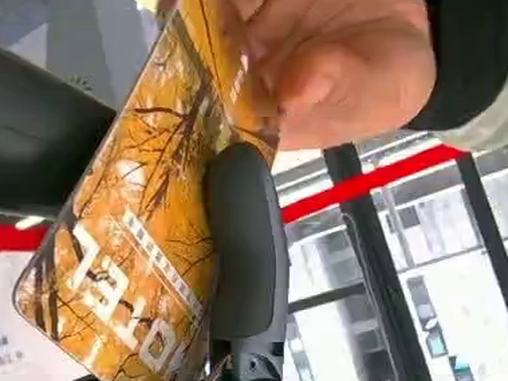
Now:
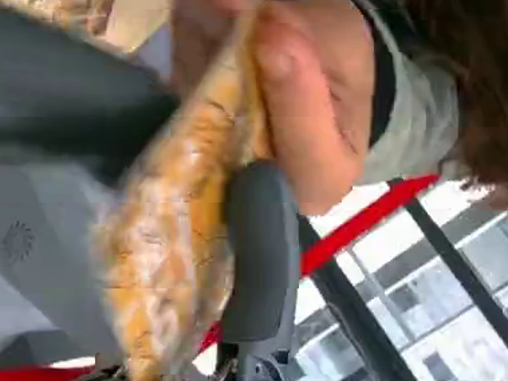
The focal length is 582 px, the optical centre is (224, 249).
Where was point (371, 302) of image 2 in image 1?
[382, 213]
